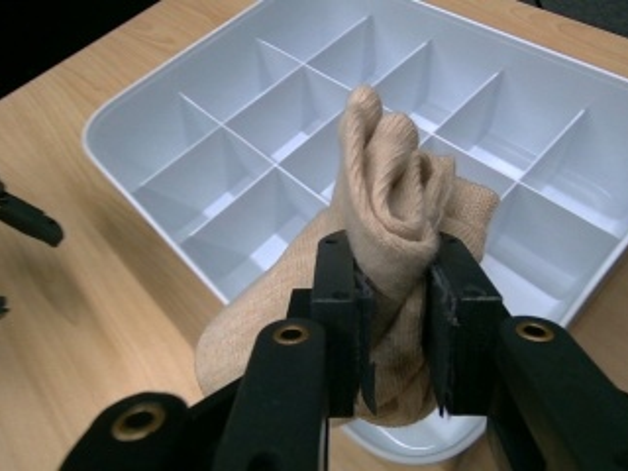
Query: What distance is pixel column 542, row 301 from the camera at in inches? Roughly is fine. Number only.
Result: 10
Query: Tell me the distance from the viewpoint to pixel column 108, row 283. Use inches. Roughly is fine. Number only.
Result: 13
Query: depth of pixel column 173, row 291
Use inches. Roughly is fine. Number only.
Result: 12
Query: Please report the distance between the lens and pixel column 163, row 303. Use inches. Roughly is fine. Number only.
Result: 12
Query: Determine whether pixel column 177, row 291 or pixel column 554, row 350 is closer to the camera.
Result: pixel column 554, row 350
